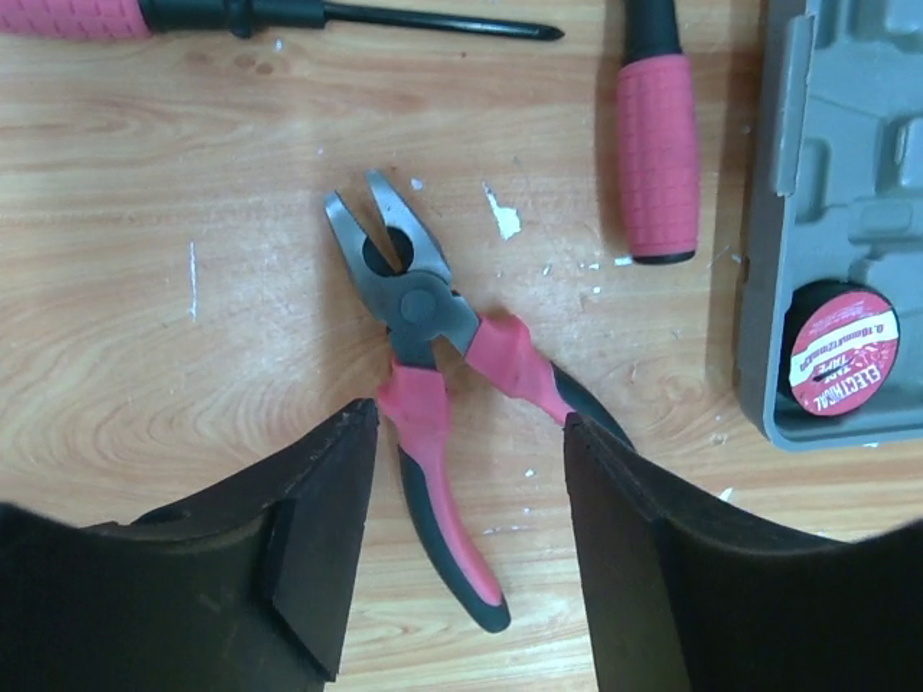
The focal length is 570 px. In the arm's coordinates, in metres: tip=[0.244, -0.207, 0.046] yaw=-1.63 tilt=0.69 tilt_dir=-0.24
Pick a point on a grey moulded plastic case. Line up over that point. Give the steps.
Grey moulded plastic case: at (838, 172)
Spot straight below the gripper: (453, 386)
Gap right in the image ≈ 0.117 m
Gap up in the image ≈ 0.070 m
Image right, in the arm's axes = (cos(yaw), sin(yaw)) = (cos(-1.63), sin(-1.63)) = (-0.059, -0.998)
Image up, in the arm's axes = (-sin(yaw), cos(yaw)) = (0.998, -0.059)
Move = gap right * image right + gap up * image up = 0.117 * (-0.059, -0.998) + 0.070 * (0.998, -0.059) = (0.063, -0.121) m
New position = tip + move = (0.244, -0.207) + (0.063, -0.121) = (0.307, -0.328) m
Length of the move = sqrt(0.063^2 + (-0.121)^2) = 0.136 m
Lined up before moving (within 0.02 m)? 0.136 >= 0.02, so no
